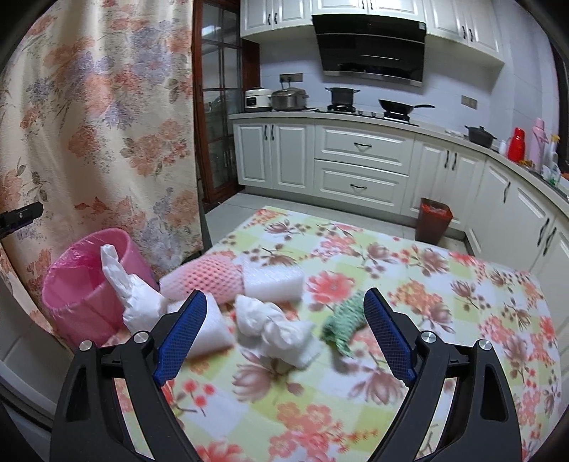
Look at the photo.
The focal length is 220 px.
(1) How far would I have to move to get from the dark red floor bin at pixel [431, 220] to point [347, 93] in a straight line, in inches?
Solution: About 45.6 in apart.
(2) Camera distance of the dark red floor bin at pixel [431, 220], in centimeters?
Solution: It's roughly 124.5 cm from the lens.
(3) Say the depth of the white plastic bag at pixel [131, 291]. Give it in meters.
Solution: About 0.247 m.
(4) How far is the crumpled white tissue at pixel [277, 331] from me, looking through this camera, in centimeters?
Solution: Roughly 21.0 cm.
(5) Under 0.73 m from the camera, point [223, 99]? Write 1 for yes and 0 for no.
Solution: 0
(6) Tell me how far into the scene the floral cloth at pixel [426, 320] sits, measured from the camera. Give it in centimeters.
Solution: Depth: 26.6 cm.
